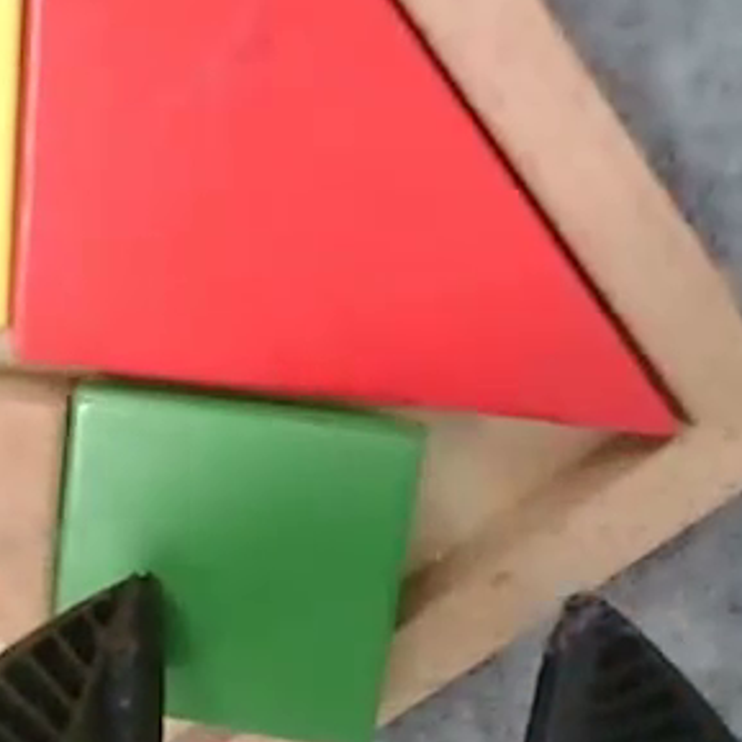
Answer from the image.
Judging by the image, how wide do you think the green square is?
A) 4 cm
B) 6 cm
Answer: A) 4 cm
Please report the distance between the lens and the red triangle.
A) 39 cm
B) 26 cm
C) 11 cm
D) 17 cm
Answer: C) 11 cm
Could you tell me how far apart the red triangle seen at (258,155) and the green square seen at (242,550) really are?
A) 1 cm
B) 2 cm
C) 4 cm
Answer: C) 4 cm
